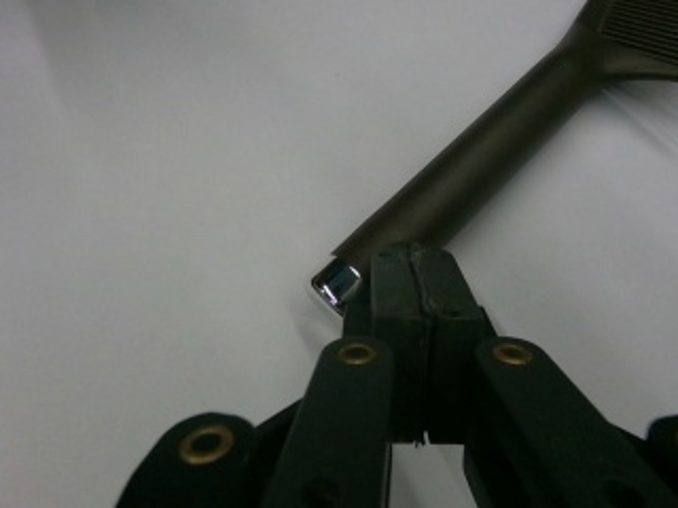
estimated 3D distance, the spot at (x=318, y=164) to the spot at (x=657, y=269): 97 mm
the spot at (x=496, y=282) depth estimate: 117 mm
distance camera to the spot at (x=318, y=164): 140 mm
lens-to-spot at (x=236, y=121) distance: 151 mm
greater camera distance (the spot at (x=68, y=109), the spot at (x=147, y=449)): The spot at (x=68, y=109)
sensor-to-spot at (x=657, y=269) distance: 113 mm
